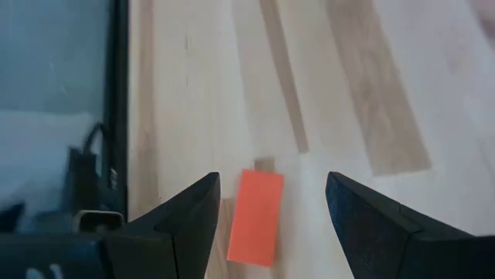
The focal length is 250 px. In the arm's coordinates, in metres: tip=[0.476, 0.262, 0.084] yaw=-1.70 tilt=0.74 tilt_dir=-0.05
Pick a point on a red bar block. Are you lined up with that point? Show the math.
Red bar block: pixel (255, 217)
Where the gripper would land if lowered straight down: (273, 203)
Offset right in the picture ≈ -0.012 m
Offset up in the picture ≈ -0.009 m
Picture right, in the arm's axes = (cos(yaw), sin(yaw)) = (cos(-1.70), sin(-1.70)) = (-0.129, -0.992)
Picture up, in the arm's axes = (-sin(yaw), cos(yaw)) = (0.992, -0.129)
Move = offset right × picture right + offset up × picture up = -0.012 × (-0.129, -0.992) + (-0.009) × (0.992, -0.129) = (-0.007, 0.013) m
Target = tip + move = (0.476, 0.262) + (-0.007, 0.013) = (0.469, 0.275) m
Distance to move = √((-0.007)² + 0.013²) = 0.015 m
Lined up (within 0.02 m)? 0.015 < 0.02, so yes
